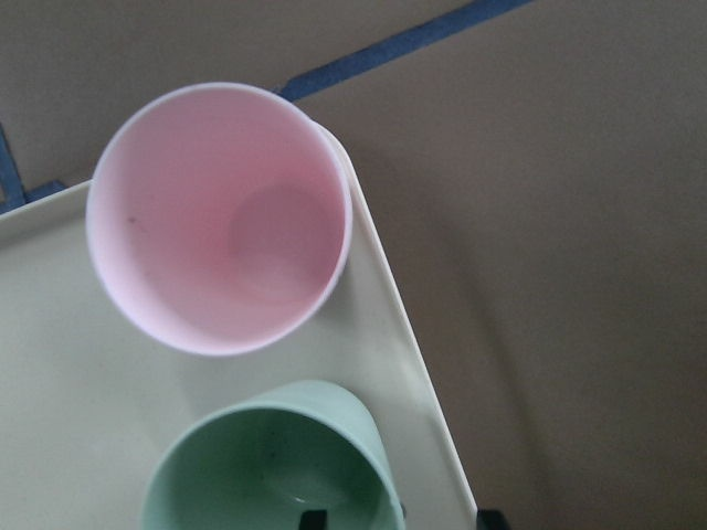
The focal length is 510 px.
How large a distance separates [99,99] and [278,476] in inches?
7.45

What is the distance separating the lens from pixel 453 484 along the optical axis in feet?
0.72

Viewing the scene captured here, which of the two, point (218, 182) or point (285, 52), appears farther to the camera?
point (285, 52)

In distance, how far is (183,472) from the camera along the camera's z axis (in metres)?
0.17

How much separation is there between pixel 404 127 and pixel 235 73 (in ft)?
0.27

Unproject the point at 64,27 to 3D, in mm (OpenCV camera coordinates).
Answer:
(-137, -112, 240)

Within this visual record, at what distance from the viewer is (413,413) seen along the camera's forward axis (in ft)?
0.73

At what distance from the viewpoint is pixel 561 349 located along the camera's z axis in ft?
0.72

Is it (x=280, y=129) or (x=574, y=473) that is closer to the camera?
(x=280, y=129)

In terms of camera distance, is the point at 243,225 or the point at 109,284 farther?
the point at 243,225

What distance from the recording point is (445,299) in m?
0.22

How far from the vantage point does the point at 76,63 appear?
0.784 ft

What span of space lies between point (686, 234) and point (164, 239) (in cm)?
21.2

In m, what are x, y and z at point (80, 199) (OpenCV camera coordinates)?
(-0.125, -0.029, 0.232)

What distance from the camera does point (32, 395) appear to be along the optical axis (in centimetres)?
23.5

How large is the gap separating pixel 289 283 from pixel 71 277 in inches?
4.05

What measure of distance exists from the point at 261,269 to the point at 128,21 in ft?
0.44

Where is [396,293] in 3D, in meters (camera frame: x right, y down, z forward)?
(0.018, 0.013, 0.219)

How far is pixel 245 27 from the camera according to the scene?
234mm

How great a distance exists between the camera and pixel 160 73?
23.6cm

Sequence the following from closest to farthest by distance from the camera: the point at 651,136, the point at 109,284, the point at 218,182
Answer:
the point at 109,284 → the point at 218,182 → the point at 651,136

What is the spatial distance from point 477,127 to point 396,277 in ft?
0.25

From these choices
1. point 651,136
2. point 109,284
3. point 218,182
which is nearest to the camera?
point 109,284
